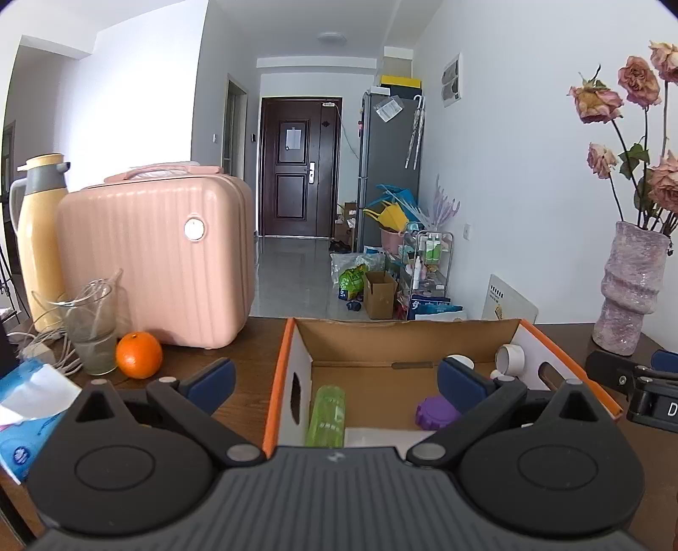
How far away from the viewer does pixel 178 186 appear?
0.328 m

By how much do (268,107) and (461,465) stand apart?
4.907m

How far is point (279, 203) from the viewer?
4.578 m

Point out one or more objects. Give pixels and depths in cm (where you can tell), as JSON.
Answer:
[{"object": "green bottle", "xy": [325, 413], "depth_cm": 28.8}, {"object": "orange-edged cardboard box", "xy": [278, 373], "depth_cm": 27.0}, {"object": "purple lid", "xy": [434, 411], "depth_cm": 30.1}, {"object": "pink hard case", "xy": [157, 259], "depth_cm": 35.4}, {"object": "glass", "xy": [91, 326]}, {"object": "white tape roll", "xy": [511, 358], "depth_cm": 36.5}]

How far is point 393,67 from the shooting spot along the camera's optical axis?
9.728 feet

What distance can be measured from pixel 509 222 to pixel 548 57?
77.3 cm

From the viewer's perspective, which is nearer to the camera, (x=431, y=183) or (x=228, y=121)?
(x=431, y=183)

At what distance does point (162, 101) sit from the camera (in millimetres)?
2075

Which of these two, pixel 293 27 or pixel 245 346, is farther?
pixel 293 27

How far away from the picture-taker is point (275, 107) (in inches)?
160.69

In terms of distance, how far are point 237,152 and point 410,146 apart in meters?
2.187

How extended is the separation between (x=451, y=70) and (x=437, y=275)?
146.4 cm

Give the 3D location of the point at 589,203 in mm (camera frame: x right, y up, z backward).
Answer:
(793, 249, -743)

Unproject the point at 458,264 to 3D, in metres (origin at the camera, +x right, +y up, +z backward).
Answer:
(0.743, 0.109, -1.850)

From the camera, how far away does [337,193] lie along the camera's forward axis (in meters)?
4.545

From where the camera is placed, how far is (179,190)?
0.328 meters

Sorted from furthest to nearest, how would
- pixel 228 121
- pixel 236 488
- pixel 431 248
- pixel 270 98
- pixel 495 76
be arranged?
pixel 270 98, pixel 228 121, pixel 431 248, pixel 495 76, pixel 236 488

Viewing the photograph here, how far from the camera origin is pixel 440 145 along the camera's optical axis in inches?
86.62
